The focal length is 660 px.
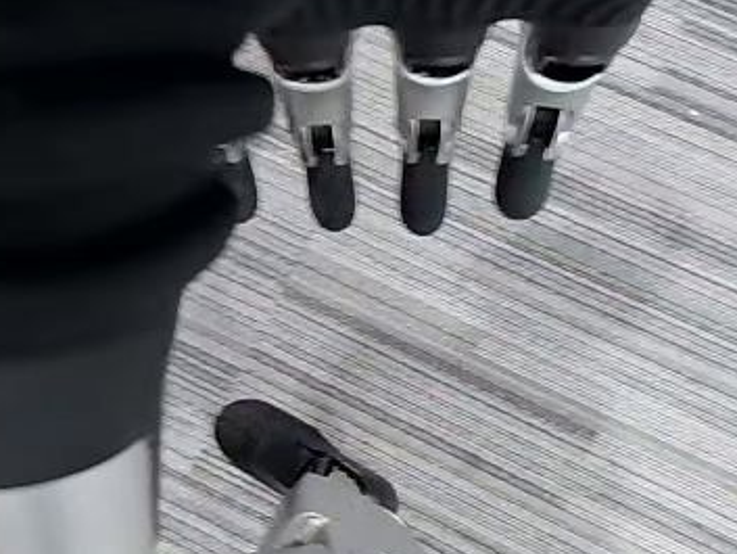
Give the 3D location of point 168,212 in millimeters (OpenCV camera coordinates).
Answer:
(-18, -6, 62)

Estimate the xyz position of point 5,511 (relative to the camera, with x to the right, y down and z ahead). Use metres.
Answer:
(-0.035, 0.022, 0.061)

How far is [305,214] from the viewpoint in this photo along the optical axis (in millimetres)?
624

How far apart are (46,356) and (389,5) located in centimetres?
6.5

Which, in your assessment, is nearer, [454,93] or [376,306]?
[454,93]

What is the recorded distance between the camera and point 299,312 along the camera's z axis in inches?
23.56

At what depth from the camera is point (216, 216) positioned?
6.8 cm

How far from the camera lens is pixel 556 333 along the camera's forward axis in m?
0.579

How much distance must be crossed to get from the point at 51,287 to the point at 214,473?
0.548 m

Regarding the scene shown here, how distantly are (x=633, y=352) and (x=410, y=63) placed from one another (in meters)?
0.477

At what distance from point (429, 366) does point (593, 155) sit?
24.6 centimetres

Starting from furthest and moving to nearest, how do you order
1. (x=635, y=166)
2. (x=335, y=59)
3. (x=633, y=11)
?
(x=635, y=166) > (x=335, y=59) > (x=633, y=11)

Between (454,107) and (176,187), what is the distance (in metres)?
0.124

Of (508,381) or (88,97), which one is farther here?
(508,381)

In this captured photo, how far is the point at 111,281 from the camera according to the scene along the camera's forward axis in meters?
0.059

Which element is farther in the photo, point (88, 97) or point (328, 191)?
point (328, 191)

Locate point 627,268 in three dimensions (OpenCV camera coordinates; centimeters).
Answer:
(23.1, -0.7, 59.1)

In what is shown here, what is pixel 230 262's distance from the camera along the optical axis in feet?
2.018

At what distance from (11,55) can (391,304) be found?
55.0cm

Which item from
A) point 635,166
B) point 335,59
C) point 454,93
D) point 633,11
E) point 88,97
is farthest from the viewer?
point 635,166

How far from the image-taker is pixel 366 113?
0.646 m

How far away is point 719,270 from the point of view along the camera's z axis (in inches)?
23.03

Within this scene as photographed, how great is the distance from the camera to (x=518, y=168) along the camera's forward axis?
0.183m
